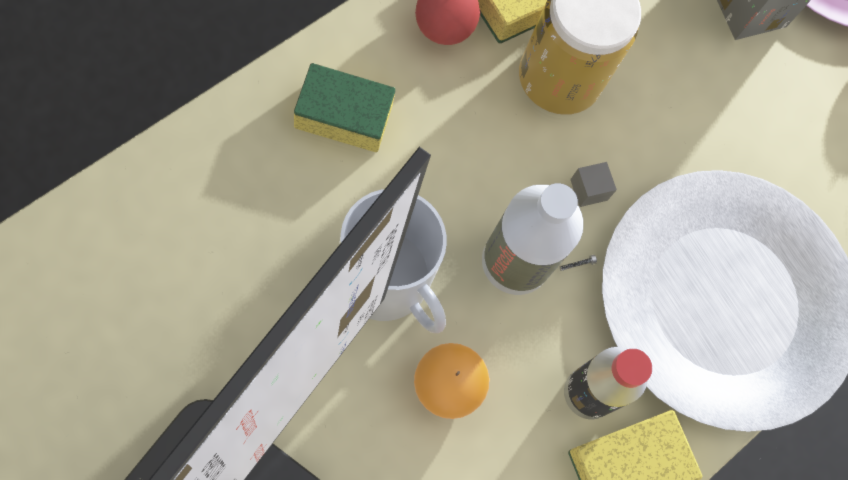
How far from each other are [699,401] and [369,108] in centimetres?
41.0

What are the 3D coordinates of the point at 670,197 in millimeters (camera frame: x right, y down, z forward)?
(241, -42, 977)

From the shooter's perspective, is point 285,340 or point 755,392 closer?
point 285,340

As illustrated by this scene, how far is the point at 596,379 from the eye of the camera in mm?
831

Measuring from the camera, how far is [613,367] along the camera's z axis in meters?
0.807

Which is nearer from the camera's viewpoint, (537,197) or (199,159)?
(537,197)

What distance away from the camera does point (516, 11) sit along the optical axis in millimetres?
995

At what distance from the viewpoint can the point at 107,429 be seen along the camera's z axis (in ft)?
2.836

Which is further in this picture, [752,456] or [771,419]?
[752,456]

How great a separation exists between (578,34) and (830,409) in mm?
1216

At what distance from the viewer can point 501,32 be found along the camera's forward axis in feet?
3.304

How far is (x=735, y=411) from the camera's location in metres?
0.919

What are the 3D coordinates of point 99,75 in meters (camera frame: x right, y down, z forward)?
(-0.473, -0.240, 1.457)

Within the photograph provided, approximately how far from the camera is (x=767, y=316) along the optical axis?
965 millimetres

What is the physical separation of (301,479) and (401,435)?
96mm

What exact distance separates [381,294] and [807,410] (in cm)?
42.9

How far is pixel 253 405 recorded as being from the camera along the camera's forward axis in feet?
1.808
